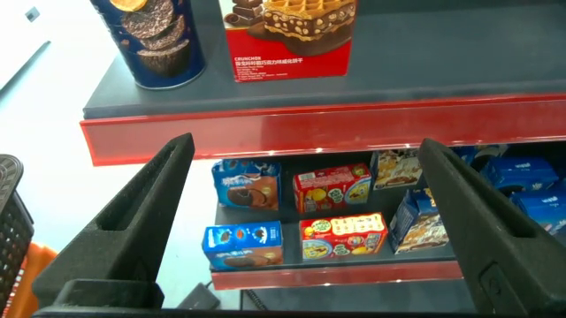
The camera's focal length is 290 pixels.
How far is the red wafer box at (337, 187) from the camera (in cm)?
57.6
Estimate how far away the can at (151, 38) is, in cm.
22.4
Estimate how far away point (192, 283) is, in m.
1.03
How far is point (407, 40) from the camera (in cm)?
28.1
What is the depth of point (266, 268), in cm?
55.3
